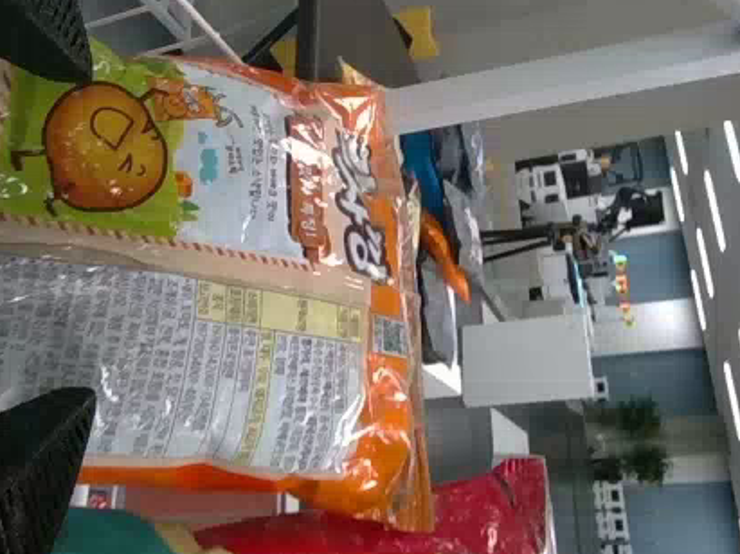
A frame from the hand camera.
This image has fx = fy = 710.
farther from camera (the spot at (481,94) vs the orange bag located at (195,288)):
spot at (481,94)
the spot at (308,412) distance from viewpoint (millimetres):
217
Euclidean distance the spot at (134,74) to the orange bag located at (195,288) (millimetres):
65
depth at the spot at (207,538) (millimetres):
223
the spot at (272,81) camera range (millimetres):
246
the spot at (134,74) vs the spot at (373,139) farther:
spot at (373,139)
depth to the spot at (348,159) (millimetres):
257
